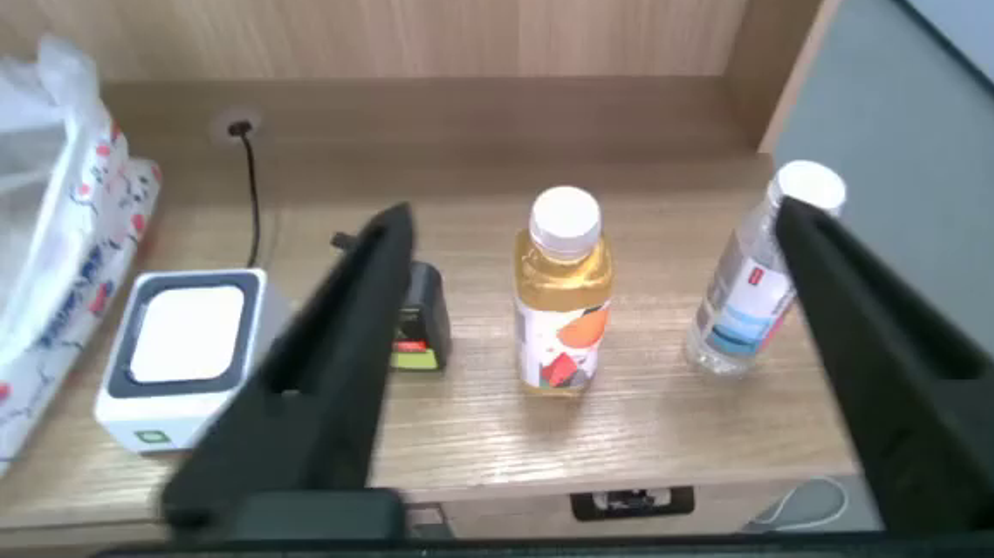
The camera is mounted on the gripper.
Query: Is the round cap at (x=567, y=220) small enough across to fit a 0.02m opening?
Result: nope
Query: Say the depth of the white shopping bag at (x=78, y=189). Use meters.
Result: ~0.44m
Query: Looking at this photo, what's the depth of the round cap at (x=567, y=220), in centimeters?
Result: ~33cm
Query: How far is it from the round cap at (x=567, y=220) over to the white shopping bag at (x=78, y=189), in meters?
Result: ~0.40m
